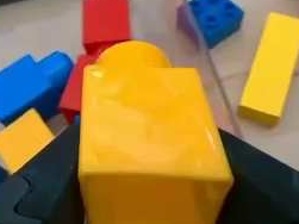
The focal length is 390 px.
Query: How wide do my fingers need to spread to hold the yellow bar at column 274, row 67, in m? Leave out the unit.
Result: 0.026
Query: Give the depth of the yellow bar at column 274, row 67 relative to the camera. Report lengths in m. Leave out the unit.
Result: 0.245
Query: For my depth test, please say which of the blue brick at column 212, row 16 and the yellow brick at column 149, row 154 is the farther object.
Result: blue brick
